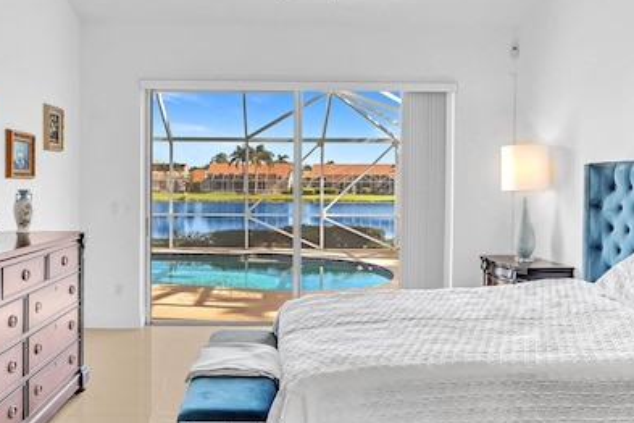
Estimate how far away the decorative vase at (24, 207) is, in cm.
384.8
